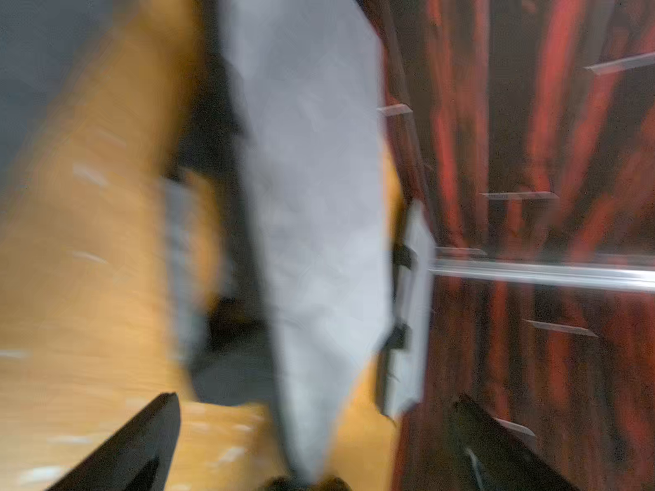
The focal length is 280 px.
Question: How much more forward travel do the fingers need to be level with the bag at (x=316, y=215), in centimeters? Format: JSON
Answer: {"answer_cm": 16.1}

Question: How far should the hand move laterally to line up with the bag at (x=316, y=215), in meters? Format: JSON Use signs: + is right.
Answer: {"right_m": 0.014}

